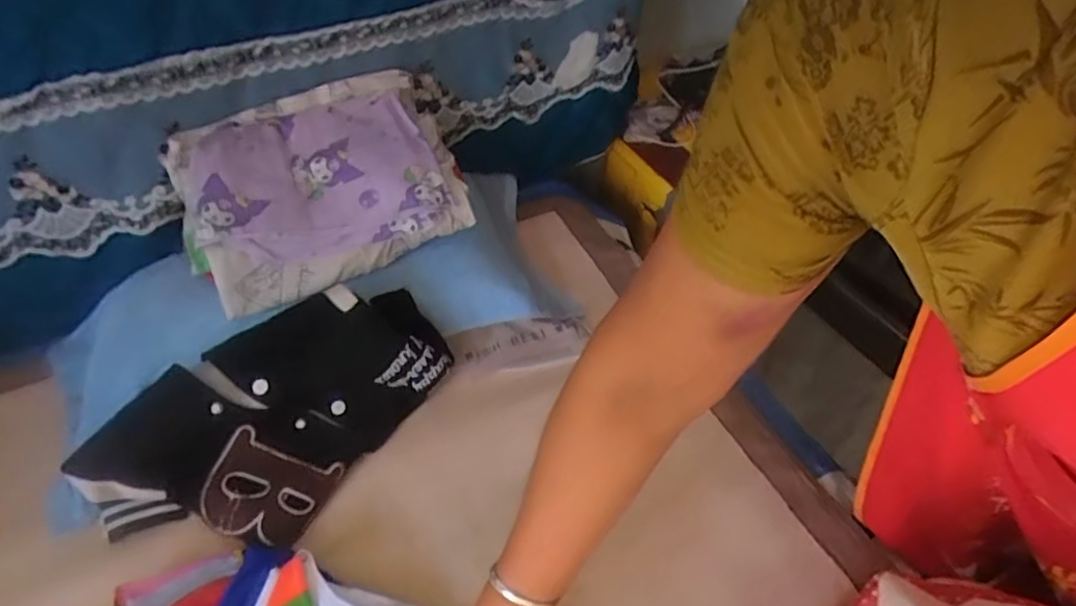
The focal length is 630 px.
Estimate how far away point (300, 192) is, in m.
0.74
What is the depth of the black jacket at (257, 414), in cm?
69.8
